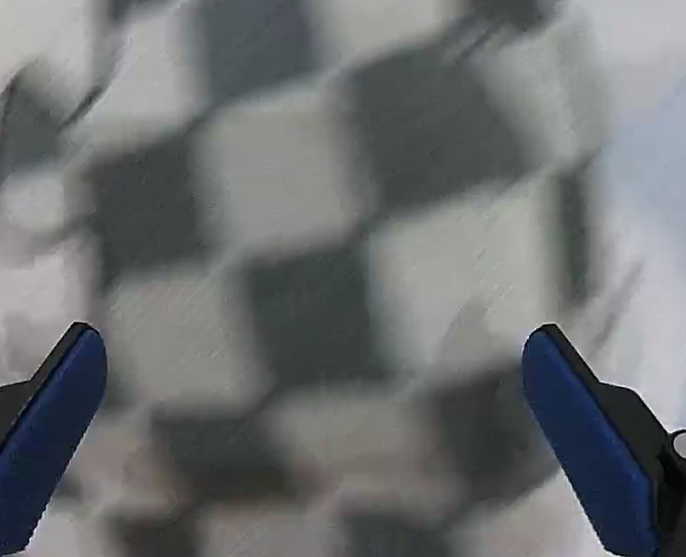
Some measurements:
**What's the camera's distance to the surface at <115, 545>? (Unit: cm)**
Roughly 20.4 centimetres.

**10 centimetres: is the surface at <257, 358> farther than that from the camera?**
Yes

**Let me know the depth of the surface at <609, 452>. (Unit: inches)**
3.2 inches or so.

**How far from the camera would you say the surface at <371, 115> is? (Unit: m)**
About 0.186 metres.

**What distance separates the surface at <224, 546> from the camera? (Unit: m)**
That's 0.195 metres.

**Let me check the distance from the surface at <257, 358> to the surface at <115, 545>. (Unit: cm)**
Best guess: 10.9 centimetres.

